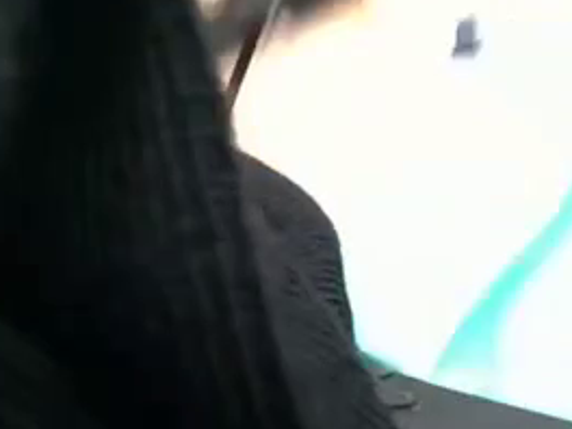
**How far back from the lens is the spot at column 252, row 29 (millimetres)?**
695 mm

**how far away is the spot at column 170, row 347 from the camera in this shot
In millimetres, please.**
60 mm

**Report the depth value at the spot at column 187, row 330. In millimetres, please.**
60 mm

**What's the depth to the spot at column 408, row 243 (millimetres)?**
503 mm

